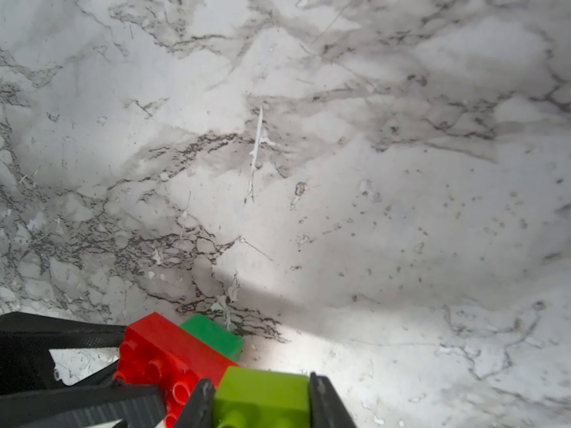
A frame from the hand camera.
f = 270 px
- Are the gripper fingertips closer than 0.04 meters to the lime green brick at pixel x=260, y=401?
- Yes.
